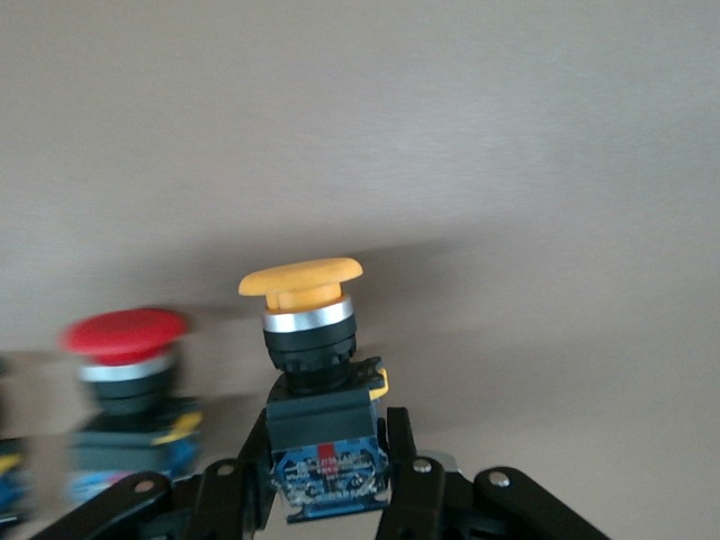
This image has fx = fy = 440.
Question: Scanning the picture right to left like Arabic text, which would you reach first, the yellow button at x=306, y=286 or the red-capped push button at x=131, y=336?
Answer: the yellow button

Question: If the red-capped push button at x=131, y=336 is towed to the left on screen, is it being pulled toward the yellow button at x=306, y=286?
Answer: no

